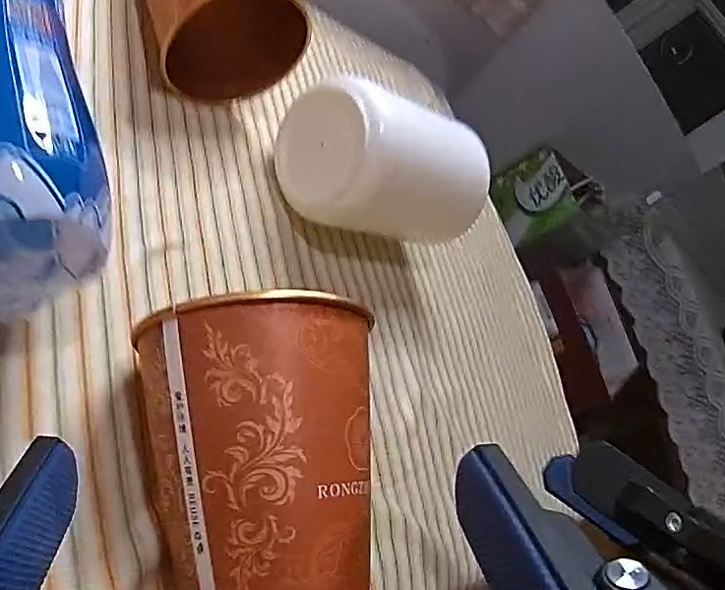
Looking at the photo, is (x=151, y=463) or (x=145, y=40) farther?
(x=145, y=40)

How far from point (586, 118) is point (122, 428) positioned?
793 millimetres

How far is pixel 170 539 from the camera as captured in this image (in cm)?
14.7

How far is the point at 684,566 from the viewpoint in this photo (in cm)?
14.9

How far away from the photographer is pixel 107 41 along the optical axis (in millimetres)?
237

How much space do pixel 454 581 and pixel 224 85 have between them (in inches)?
10.22

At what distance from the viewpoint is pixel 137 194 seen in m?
0.212

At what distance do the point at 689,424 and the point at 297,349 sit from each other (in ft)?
3.599

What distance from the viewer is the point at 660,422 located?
3.518 feet

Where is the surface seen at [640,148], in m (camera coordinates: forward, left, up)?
(0.927, -0.478, 0.241)

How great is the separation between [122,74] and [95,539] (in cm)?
18.9

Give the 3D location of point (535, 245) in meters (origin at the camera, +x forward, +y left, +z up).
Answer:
(0.830, -0.246, 0.068)

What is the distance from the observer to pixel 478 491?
0.108 m

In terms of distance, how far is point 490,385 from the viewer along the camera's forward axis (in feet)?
1.184

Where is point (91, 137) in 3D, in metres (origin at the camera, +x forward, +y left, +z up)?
(0.132, 0.064, 0.038)

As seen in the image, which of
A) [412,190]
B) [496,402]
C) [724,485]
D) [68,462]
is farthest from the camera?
[724,485]

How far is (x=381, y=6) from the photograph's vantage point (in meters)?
0.509

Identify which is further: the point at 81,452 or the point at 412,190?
the point at 412,190

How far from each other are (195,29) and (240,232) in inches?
4.61

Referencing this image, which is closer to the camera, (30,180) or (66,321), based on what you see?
(30,180)

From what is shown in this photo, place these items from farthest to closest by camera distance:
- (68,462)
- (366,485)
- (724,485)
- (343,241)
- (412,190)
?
(724,485)
(343,241)
(412,190)
(366,485)
(68,462)

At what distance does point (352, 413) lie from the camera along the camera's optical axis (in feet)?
0.505

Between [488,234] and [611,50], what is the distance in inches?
15.14
